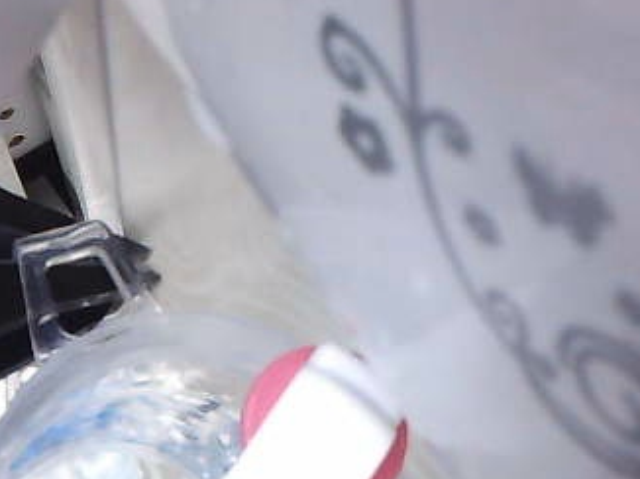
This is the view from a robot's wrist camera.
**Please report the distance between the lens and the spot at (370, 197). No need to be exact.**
I'd estimate 8 centimeters.

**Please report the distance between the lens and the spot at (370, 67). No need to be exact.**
I'd estimate 7 centimeters.

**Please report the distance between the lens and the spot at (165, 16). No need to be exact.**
I'd estimate 9 centimeters.

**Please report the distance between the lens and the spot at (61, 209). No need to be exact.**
I'd estimate 52 centimeters.

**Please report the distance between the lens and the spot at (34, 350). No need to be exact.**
I'd estimate 17 centimeters.

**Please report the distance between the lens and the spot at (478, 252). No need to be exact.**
I'd estimate 7 centimeters.

